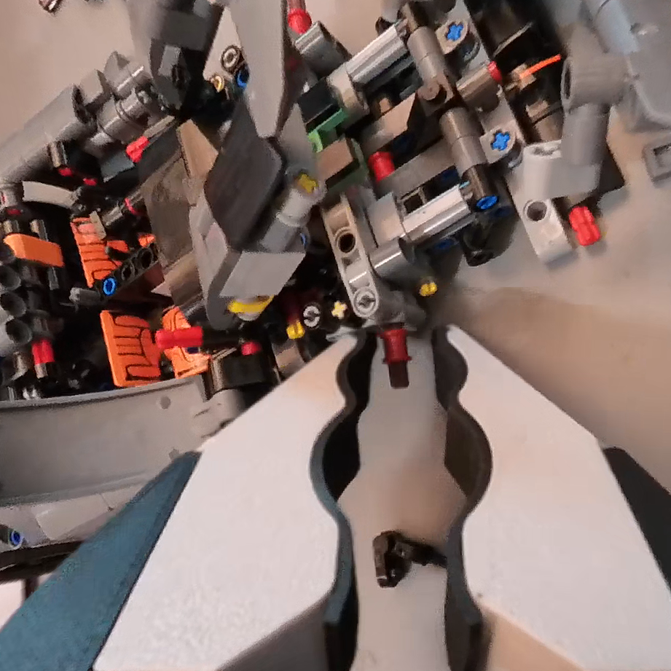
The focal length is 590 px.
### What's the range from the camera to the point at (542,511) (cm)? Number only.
8

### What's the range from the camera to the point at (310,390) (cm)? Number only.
11

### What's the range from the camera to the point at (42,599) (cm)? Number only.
7

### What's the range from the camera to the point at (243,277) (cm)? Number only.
12

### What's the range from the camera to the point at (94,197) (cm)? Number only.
18

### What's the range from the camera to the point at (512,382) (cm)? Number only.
11

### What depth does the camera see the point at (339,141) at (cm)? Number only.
14

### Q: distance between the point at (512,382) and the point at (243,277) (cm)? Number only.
6

